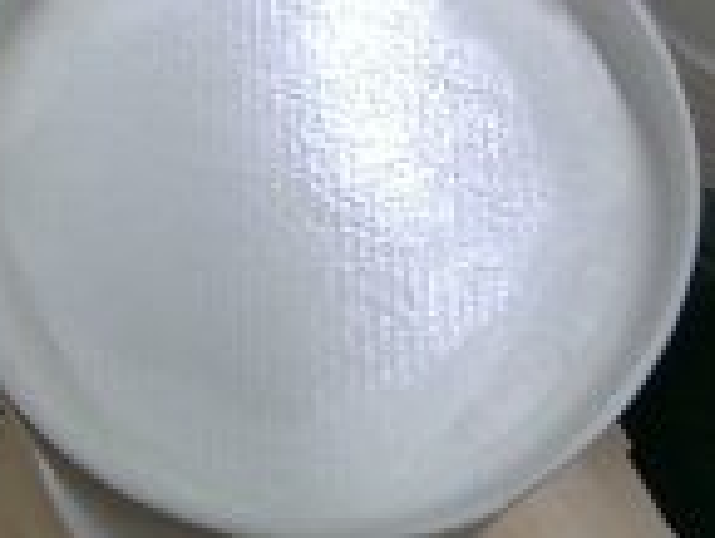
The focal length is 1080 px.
Question: How far would I have to move to get from the spot at (x=322, y=352) to the spot at (x=604, y=347) in a straight line, in cm? No need to be exact.
Answer: 2 cm.

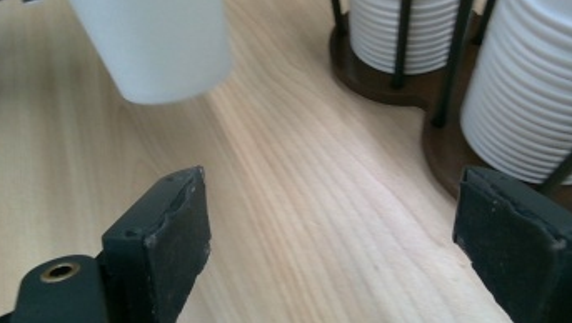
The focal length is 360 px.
Question: How far would I have to move to get from the spot at (x=20, y=49) to the spot at (x=212, y=277) in a straight line?
1) 32 cm
2) 52 cm
Answer: 1

